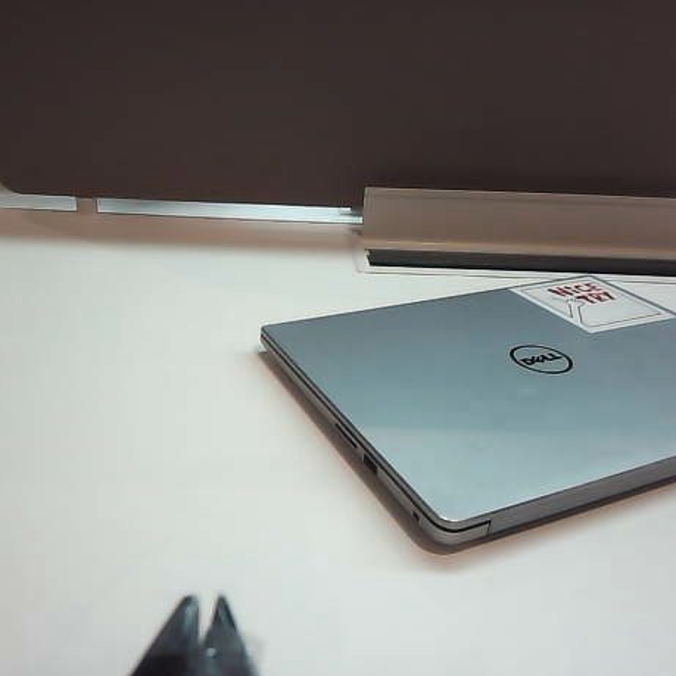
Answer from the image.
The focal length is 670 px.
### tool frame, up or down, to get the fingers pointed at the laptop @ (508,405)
down

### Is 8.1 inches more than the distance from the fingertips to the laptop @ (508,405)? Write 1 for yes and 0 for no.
0

